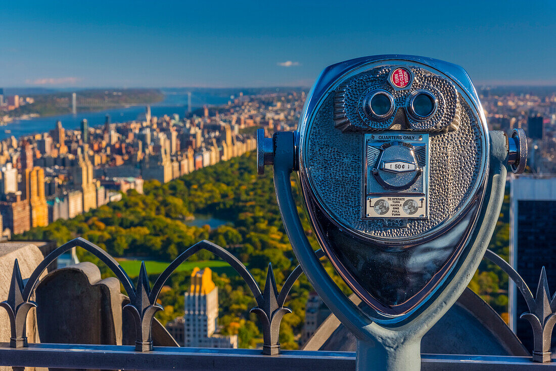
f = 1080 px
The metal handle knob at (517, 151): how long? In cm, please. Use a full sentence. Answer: Lengthwise, the metal handle knob at (517, 151) comes in at around 10.0 centimetres.
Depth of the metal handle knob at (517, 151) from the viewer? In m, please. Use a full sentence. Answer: Seen from the camera, the metal handle knob at (517, 151) lies at a depth of 2.378 metres.
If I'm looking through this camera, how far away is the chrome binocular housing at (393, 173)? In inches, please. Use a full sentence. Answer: Looking through the camera, the chrome binocular housing at (393, 173) is about 89.6 inches away.
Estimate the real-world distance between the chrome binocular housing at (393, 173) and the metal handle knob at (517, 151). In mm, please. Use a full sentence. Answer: Taking depth into account, the chrome binocular housing at (393, 173) and the metal handle knob at (517, 151) are 308 millimetres apart.
